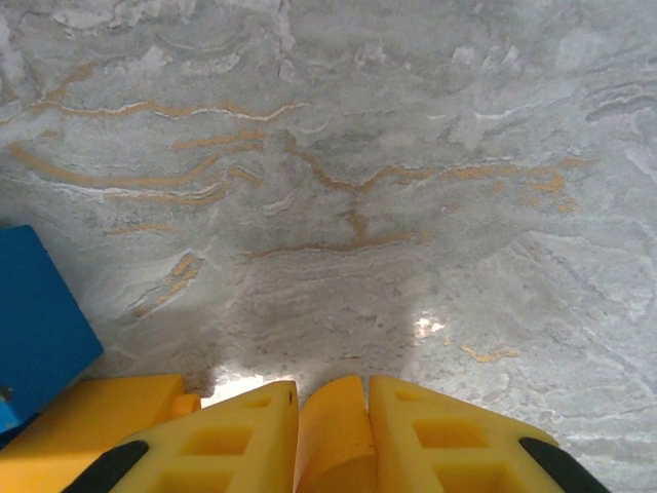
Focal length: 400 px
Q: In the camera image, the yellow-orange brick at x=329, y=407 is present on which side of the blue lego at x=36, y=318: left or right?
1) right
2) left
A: 1
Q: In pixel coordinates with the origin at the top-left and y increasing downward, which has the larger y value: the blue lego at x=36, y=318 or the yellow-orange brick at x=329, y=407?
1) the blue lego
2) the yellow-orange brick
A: 2
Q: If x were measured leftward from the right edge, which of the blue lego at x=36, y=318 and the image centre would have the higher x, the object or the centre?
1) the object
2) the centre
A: 1
